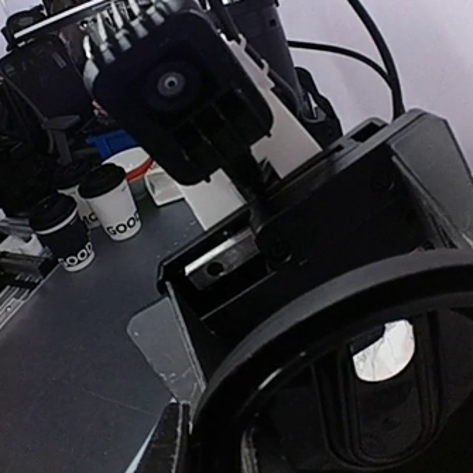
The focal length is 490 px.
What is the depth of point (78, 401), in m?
0.548
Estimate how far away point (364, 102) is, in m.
0.777
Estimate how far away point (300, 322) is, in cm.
7.2
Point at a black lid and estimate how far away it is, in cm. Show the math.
Location: (109, 175)
Edge pixels: (79, 193), (122, 168)
Apparent size = sqrt((122 - 79)^2 + (193 - 168)^2) = 50 px
True size: about 8.5 cm
Distance = focal length * true size / apparent size = 490 * 8.5 / 50 = 83.3 cm
